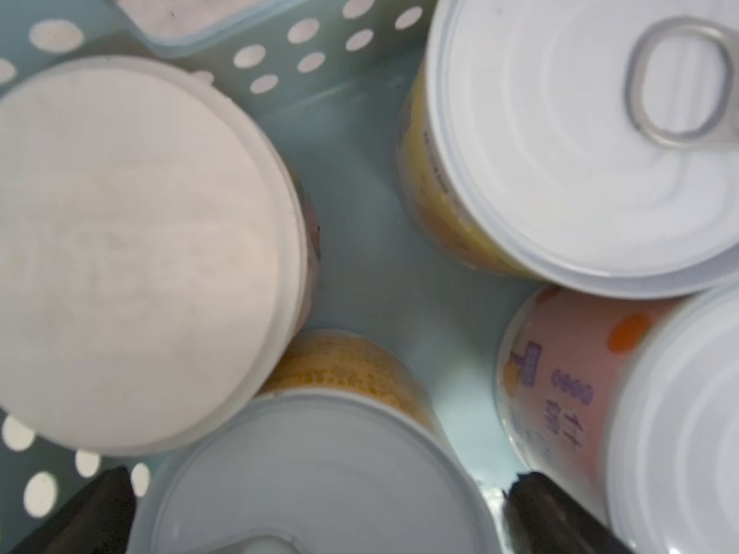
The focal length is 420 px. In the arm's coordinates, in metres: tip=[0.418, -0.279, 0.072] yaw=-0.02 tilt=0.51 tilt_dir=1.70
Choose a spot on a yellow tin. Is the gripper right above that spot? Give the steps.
Yellow tin: at (314, 535)
Where the gripper would land: (326, 495)
Gap right in the image ≈ -0.002 m
Gap up in the image ≈ -0.002 m
Image right, in the arm's axes = (cos(yaw), sin(yaw)) = (cos(-0.02), sin(-0.02)) = (1.000, -0.020)
Image up, in the arm's axes = (-sin(yaw), cos(yaw)) = (0.020, 1.000)
Move = gap right · image right + gap up · image up = -0.002 · (1.000, -0.020) + (-0.002) · (0.020, 1.000) = (-0.002, -0.002) m
Target = tip + move = (0.418, -0.279) + (-0.002, -0.002) = (0.416, -0.281) m
Length of the move = √((-0.002)² + (-0.002)²) = 0.003 m
Lined up (within 0.02 m)? 0.003 < 0.02, so yes
